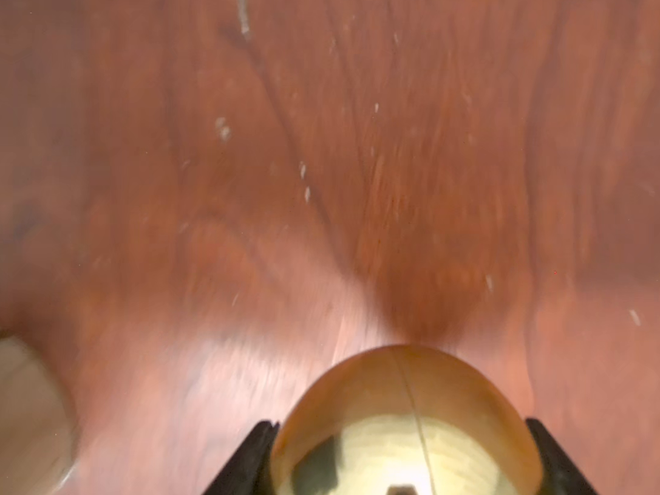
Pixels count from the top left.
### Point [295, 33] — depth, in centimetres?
10.7 centimetres

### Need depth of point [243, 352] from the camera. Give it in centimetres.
14.3 centimetres

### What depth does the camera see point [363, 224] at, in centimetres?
11.9 centimetres

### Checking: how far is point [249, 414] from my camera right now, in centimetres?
15.0 centimetres

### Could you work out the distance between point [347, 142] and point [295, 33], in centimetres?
3.0 centimetres

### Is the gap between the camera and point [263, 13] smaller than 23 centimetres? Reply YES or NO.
YES

